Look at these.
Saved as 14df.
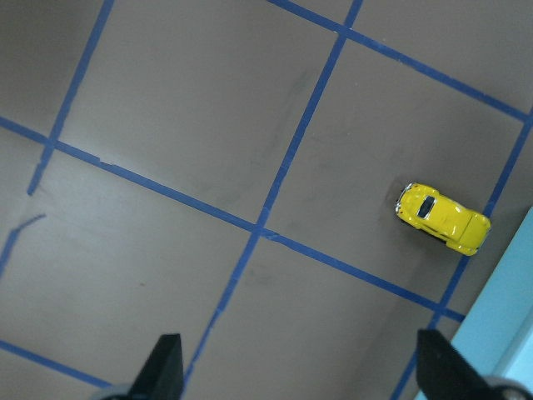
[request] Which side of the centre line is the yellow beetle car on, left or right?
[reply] Right
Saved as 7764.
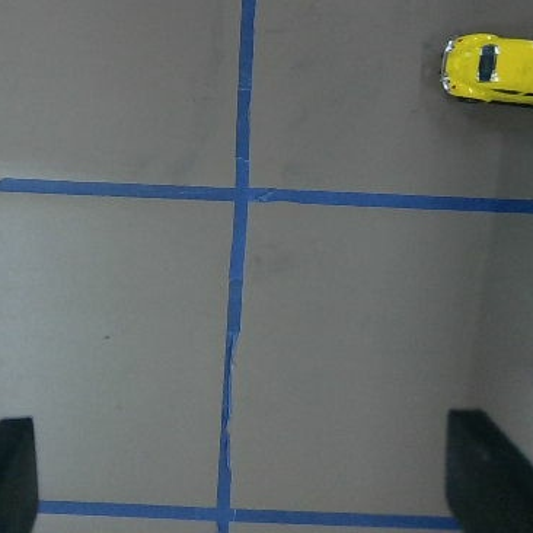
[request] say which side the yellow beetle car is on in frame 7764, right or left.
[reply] Right
